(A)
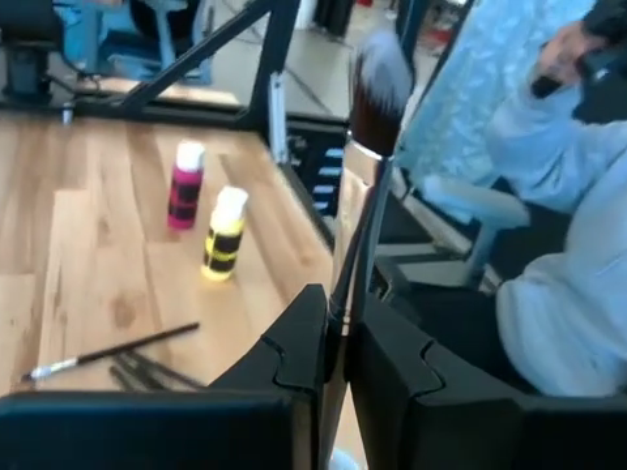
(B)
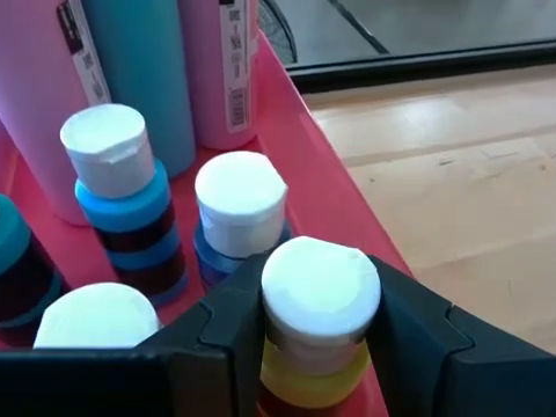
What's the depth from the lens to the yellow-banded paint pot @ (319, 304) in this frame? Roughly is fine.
82 millimeters.
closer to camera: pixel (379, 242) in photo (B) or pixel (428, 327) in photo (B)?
Pixel (428, 327) in photo (B).
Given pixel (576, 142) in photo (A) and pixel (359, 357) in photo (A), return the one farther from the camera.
Pixel (576, 142) in photo (A).
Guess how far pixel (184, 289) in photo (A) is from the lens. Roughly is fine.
420 millimeters.
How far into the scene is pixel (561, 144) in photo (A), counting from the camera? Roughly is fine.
715 millimeters.
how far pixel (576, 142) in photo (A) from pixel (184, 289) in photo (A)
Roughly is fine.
669 millimeters.
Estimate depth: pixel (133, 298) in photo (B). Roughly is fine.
91 millimeters.
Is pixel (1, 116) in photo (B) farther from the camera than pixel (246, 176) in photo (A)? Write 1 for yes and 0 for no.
0
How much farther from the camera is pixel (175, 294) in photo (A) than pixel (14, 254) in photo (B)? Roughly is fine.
283 millimeters.
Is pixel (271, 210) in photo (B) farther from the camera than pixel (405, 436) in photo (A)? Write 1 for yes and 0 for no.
1
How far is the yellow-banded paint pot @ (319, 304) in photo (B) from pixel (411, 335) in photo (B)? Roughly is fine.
21 millimeters.
